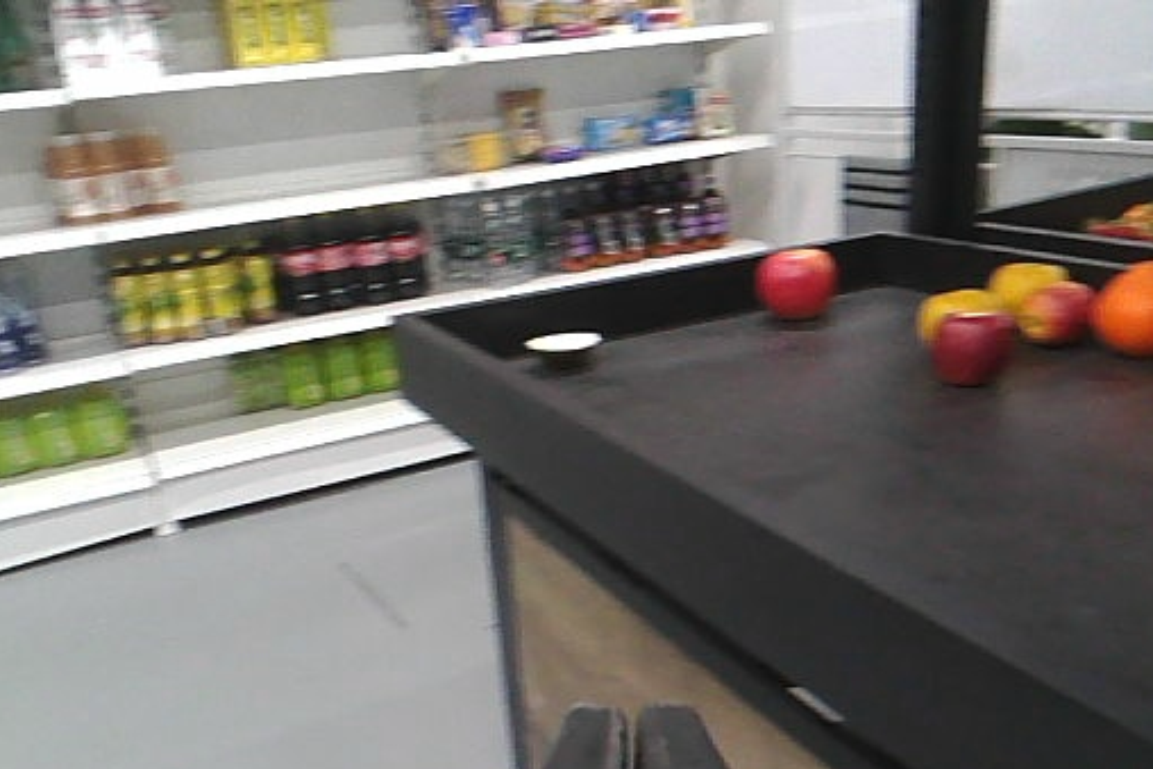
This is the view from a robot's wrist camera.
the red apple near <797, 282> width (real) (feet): 0.3
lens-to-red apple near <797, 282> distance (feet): 4.6
